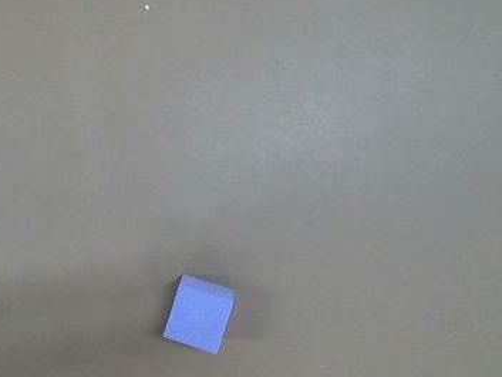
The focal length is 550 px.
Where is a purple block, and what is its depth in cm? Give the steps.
Location: (204, 303)
Edges: (173, 305), (226, 323)
Span in the image = √((226 - 173)² + (323 - 305)²) = 56 px
Physical span ≈ 5.8 cm
Distance = focal length × physical span / span in the image = 550 × 5.8 / 56 = 57.0 cm
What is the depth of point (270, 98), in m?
0.609
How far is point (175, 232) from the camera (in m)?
0.627
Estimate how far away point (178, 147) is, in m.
0.620
